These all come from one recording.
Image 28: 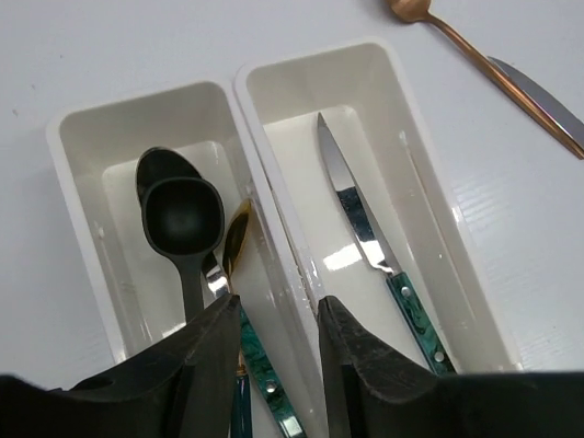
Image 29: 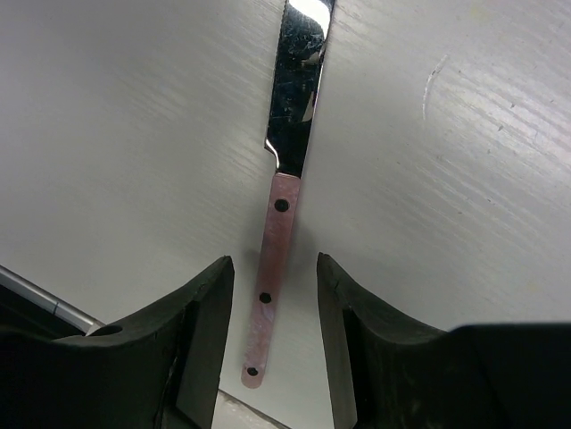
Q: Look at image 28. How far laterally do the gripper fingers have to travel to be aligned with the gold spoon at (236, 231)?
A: I'd say 2.8 centimetres left.
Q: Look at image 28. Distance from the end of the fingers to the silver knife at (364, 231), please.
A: 14.4 centimetres.
